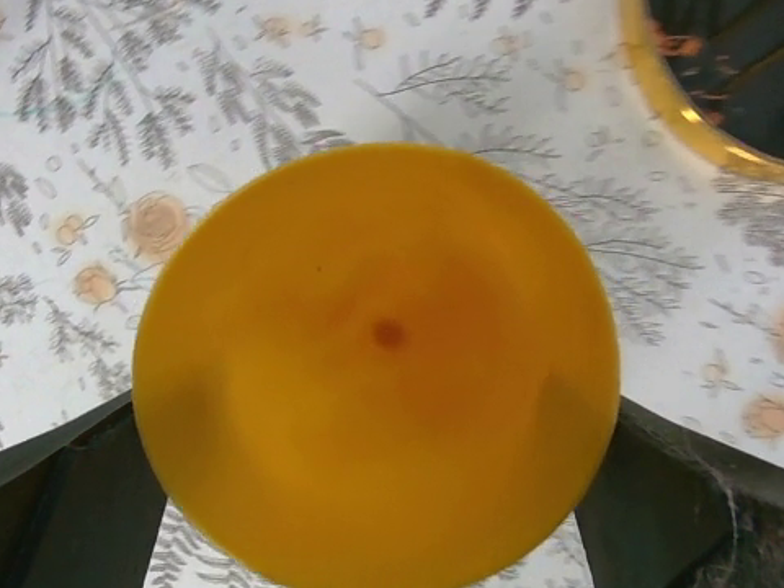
Relative to my fingers, the patterned cloth at (74, 72) is on my left.
Along the tool axis, the patterned cloth at (74, 72) sits beyond the tool tip by 7 in.
